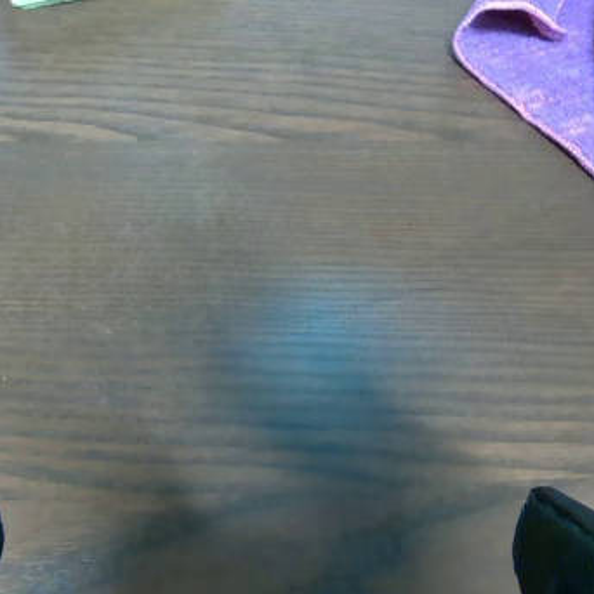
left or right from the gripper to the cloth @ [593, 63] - Right
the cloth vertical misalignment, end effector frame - Up by 6.0 centimeters
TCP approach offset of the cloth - 28.6 centimeters
